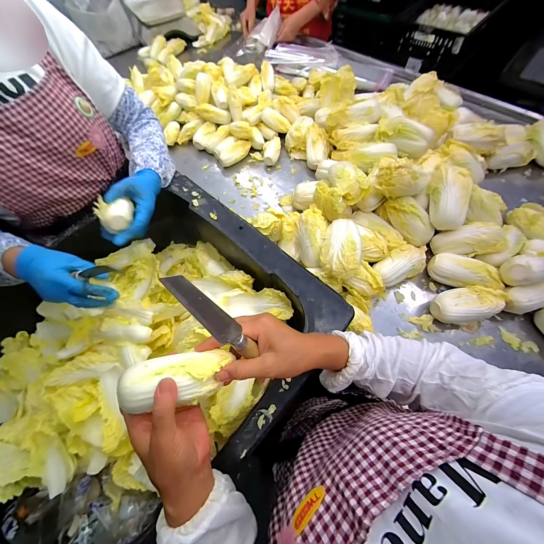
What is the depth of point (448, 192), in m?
0.535
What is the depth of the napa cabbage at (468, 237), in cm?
56.2
